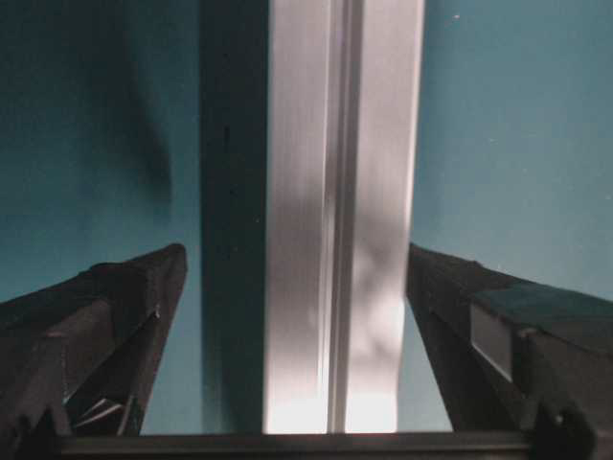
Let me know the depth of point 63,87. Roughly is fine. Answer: about 6in
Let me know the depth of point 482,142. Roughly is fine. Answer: about 7in
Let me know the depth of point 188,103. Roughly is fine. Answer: about 6in
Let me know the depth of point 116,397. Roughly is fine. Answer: about 4in
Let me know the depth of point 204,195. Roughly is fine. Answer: about 6in
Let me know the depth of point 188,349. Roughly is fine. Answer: about 7in
